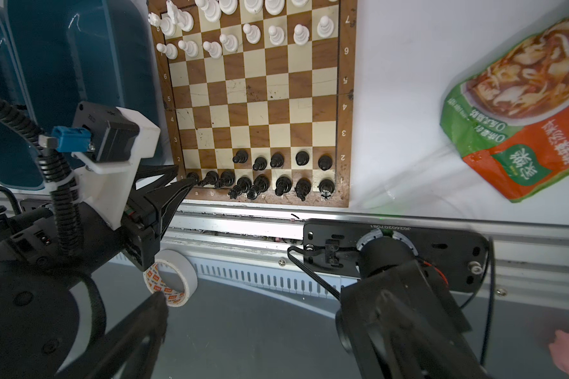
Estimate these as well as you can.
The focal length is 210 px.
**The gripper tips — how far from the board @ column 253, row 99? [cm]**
That's about 21.2 centimetres.

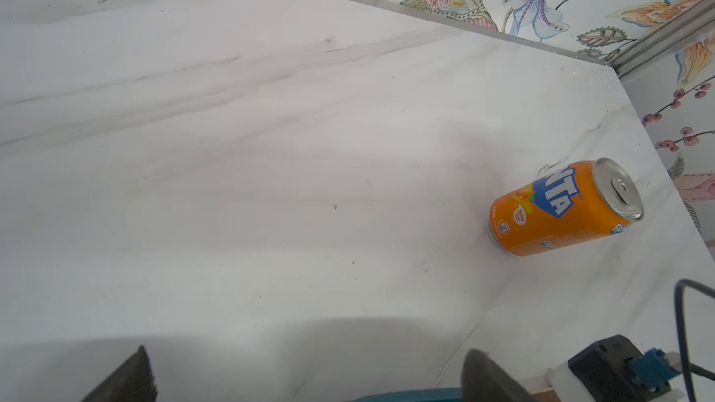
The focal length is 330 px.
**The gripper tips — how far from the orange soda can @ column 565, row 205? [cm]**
That's about 30.6 centimetres.

